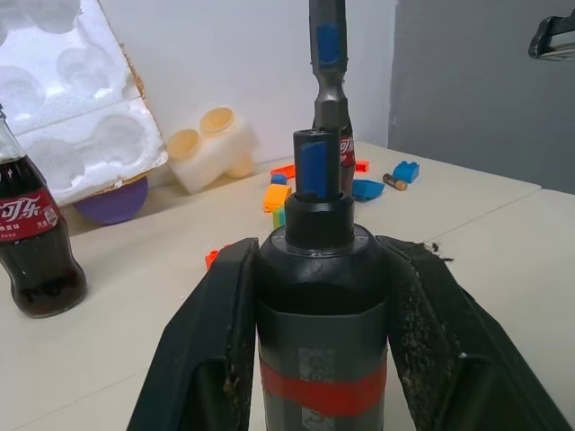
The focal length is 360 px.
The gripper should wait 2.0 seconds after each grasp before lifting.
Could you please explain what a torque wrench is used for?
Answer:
A torque wrench is used to tighten a nut or bolt to a specific torque.
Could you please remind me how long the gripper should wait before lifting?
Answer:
2.0 seconds
Determine whether the surface at (322, 30) is positioned at a distance of less than 60 mm from the camera. Yes or no?
Answer:
No.
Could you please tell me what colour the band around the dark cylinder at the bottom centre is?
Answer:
The band is red.
How far off is the spot seen at (322, 332) from whoever took this picture? Use millimetres. Digits only.
Answer:
78
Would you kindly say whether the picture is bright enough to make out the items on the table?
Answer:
Yes, the scene is lit well enough to make out the items on the table.
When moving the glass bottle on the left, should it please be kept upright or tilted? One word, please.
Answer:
Upright
